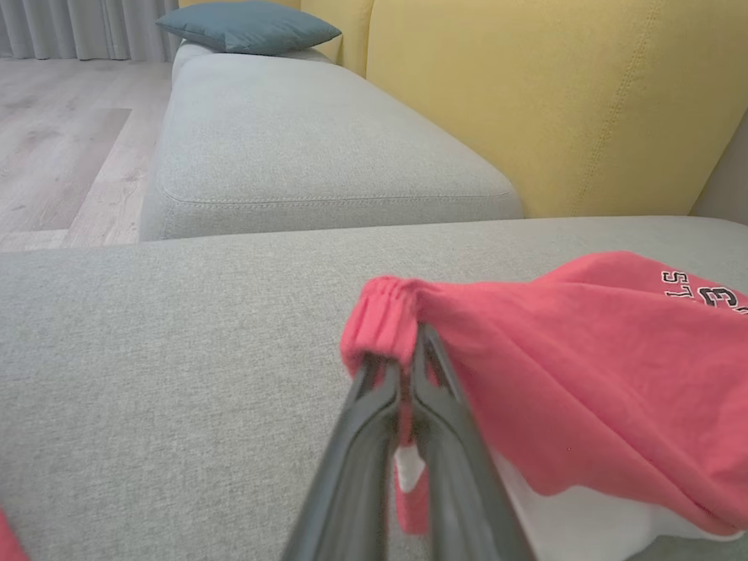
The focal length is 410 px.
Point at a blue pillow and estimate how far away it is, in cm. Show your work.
Position in the image: (244, 27)
Edges: (162, 27), (335, 27)
Apparent span = 335 - 162 = 173 px
Physical span ≈ 60.8 cm
Distance from the camera = focal length · physical span / apparent span = 410 · 60.8 / 173 = 144.1 cm
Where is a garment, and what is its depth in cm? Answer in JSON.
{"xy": [633, 373], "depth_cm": 14.9}
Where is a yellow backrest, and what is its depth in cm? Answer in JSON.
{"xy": [584, 73], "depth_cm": 58.5}
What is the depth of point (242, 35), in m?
1.290
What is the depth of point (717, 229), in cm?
53.8
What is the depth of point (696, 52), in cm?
53.8
